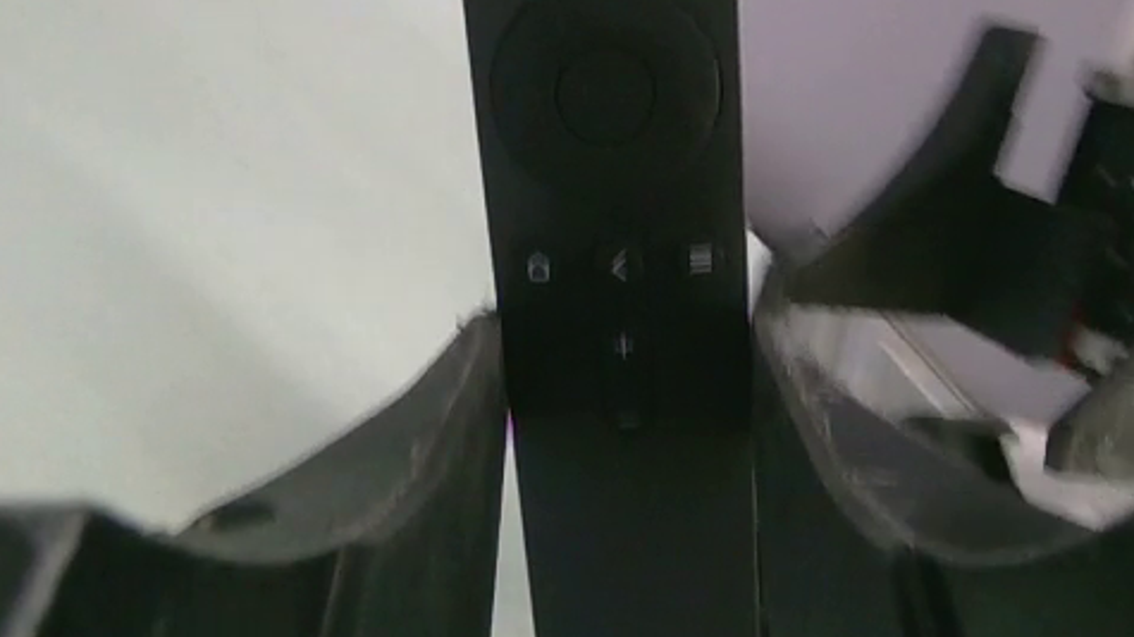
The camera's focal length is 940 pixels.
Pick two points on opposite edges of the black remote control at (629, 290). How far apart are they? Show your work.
True size ≈ 3.6 cm
Endpoints: (500, 299), (746, 283)
Size in the image = √((746 − 500)² + (299 − 283)²) = 247 px
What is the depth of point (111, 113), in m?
0.404
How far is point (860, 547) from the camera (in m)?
0.073
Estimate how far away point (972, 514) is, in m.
0.077
